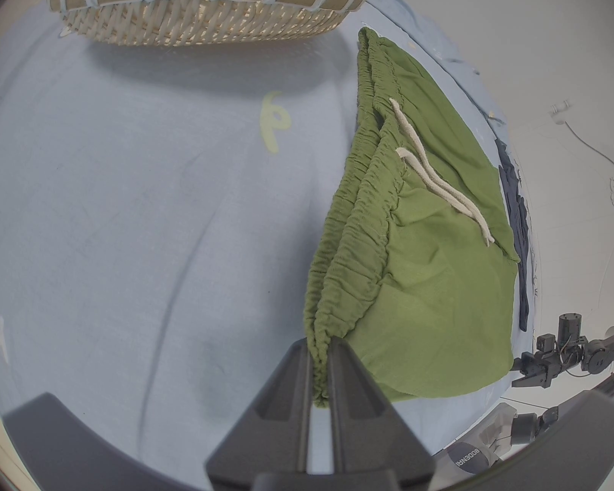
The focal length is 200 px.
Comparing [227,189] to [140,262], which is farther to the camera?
[227,189]

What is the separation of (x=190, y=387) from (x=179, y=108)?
0.497 ft

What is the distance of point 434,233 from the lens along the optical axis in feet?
0.435

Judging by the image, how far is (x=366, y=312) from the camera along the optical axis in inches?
3.81

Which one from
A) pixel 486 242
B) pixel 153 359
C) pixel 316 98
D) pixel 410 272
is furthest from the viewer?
pixel 486 242

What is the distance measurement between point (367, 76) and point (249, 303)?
228mm

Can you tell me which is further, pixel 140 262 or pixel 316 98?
pixel 316 98

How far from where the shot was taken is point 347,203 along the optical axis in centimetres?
11.2

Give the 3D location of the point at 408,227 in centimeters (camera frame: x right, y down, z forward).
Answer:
(6.8, -1.2, 12.1)

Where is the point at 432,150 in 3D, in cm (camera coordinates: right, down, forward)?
(12.3, -9.5, 16.0)

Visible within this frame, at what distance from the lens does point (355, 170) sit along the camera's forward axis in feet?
0.393

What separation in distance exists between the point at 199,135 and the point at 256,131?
0.034 m

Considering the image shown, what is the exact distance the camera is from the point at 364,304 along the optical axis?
0.095 meters

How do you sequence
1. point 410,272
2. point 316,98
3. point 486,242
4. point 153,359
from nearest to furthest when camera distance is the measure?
point 153,359, point 410,272, point 316,98, point 486,242

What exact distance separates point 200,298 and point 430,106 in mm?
260

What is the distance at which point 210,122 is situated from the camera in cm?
9.7

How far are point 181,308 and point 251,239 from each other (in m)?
0.048

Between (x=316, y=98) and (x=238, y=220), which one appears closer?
(x=238, y=220)

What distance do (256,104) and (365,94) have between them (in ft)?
0.342

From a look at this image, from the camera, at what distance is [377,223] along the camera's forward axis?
10.7 centimetres

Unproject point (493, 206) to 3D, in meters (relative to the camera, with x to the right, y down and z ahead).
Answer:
(0.230, -0.048, 0.180)

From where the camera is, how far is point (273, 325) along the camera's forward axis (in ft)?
0.320

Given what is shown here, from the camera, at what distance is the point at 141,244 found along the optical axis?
0.251 ft
